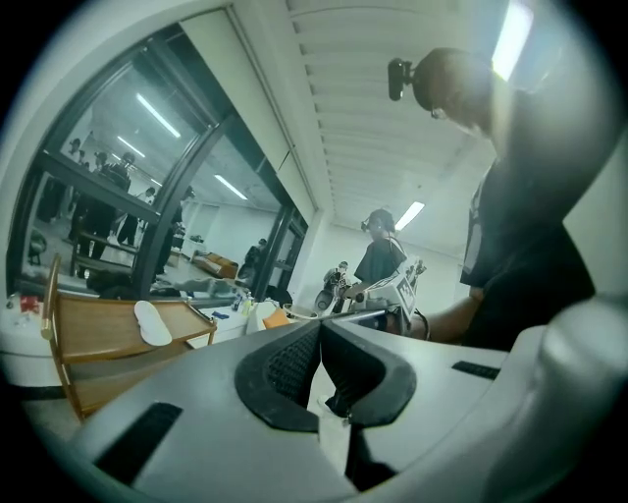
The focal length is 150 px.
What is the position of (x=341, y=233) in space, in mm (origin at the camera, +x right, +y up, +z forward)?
(733, 459, 4147)

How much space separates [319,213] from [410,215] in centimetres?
192.4

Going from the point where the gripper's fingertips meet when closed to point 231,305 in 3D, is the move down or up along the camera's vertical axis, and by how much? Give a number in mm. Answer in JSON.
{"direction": "down", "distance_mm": 598}

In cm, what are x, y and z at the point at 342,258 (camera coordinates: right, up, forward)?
(72.1, -25.5, 393.7)

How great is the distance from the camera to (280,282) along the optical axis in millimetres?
3042

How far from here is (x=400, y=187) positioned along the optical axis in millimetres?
2172

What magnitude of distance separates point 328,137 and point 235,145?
1.223 metres

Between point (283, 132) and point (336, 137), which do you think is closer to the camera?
point (283, 132)

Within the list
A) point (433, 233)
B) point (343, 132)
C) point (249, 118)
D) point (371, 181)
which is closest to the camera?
point (249, 118)

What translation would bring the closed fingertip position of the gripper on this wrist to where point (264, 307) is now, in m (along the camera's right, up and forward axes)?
(-0.593, -0.610, 1.449)

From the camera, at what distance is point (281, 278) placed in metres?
3.060

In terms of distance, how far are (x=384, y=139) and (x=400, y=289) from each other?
2.066m

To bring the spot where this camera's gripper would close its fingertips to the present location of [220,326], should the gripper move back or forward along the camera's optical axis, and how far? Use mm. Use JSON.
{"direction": "forward", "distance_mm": 989}

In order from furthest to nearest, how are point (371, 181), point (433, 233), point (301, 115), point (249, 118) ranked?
point (433, 233) → point (371, 181) → point (301, 115) → point (249, 118)

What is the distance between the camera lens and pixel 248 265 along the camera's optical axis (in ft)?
10.891

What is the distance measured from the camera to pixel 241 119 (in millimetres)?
916

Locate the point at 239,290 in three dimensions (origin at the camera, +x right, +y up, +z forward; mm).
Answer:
(-1075, -578, 1912)

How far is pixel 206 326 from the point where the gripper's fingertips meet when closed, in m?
0.717

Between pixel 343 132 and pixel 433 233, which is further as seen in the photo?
pixel 433 233

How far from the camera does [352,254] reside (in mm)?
3926

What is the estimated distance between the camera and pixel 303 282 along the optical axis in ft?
10.398

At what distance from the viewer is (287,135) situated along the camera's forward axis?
151.6cm

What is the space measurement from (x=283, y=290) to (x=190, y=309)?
2118 millimetres

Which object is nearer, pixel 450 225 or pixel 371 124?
pixel 371 124

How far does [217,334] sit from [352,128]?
2.681 metres

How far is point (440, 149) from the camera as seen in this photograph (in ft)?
4.117

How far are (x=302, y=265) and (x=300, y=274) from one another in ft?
0.628
